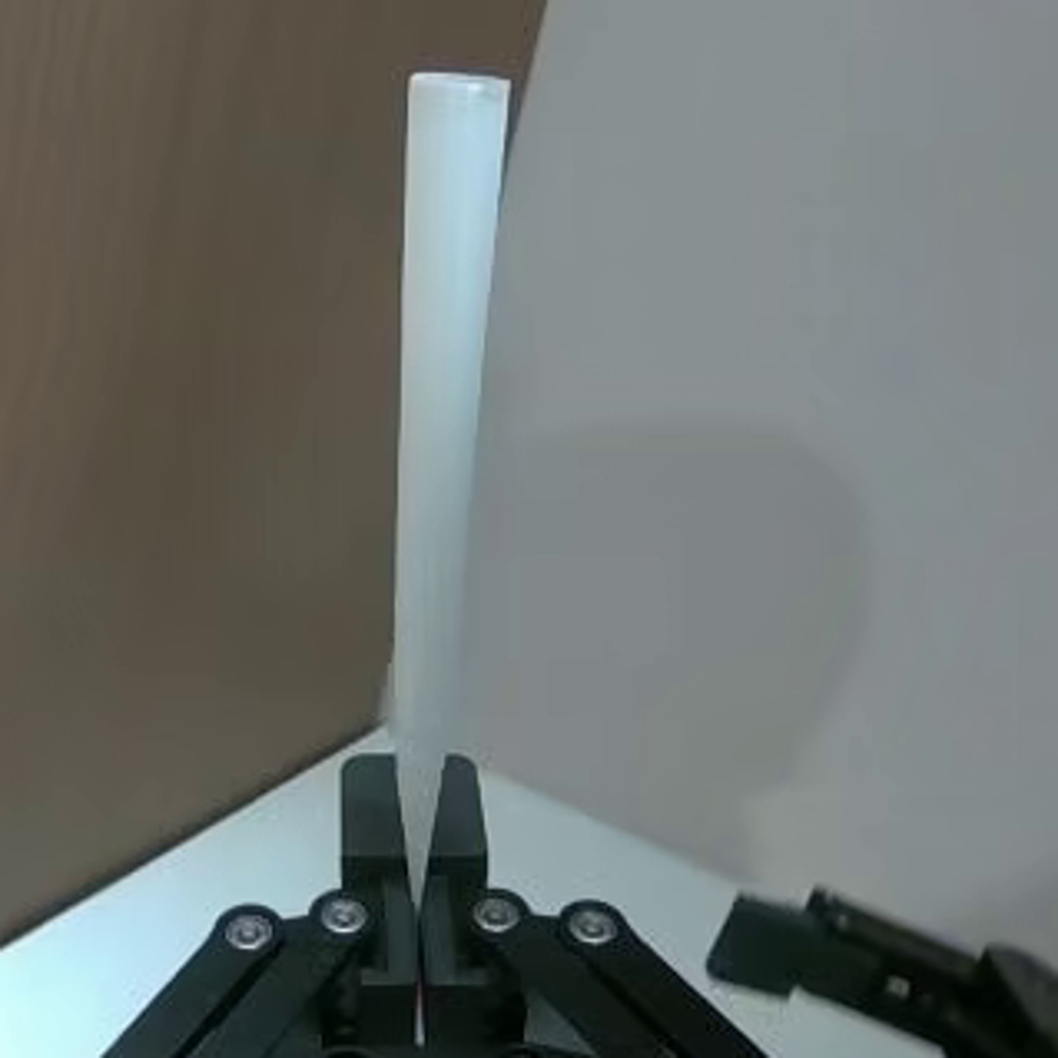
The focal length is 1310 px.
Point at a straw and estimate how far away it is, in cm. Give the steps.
Position in the image: (446, 406)
Edges: (408, 896), (459, 75)
Span in the image = sqrt((459 - 408)^2 + (896 - 75)^2) = 823 px
True span: about 9.6 cm
Depth = focal length * true span / span in the image = 1310 * 9.6 / 823 = 15.3 cm
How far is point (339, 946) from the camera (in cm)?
15.3
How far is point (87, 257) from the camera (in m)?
0.475
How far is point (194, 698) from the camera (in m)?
0.651
